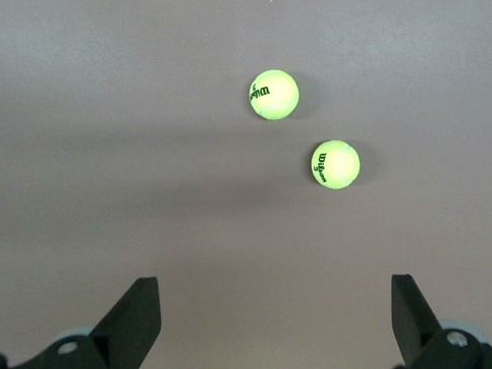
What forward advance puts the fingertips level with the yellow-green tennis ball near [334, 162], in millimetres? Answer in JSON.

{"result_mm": 369}

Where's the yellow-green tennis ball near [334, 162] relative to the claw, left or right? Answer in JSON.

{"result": "right"}

